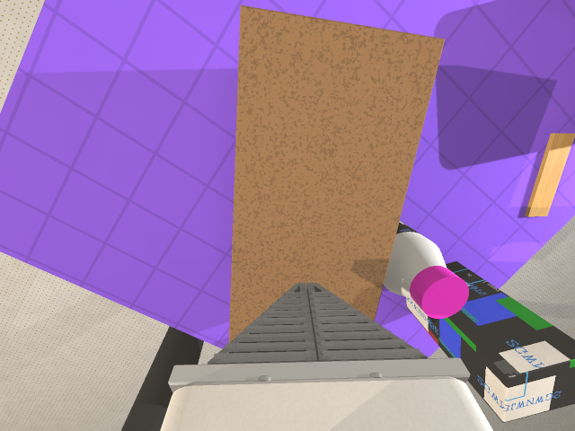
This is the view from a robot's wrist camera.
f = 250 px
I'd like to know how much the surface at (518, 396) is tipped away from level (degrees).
0
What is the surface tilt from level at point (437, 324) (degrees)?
90
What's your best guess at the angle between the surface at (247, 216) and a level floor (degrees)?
0
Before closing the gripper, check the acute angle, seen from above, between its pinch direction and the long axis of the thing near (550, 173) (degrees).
89
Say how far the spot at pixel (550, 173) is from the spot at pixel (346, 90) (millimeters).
285
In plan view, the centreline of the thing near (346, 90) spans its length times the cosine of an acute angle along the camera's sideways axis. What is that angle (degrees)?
84
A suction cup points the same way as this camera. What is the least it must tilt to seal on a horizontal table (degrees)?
19
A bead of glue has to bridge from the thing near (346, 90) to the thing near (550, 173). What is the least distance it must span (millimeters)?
206
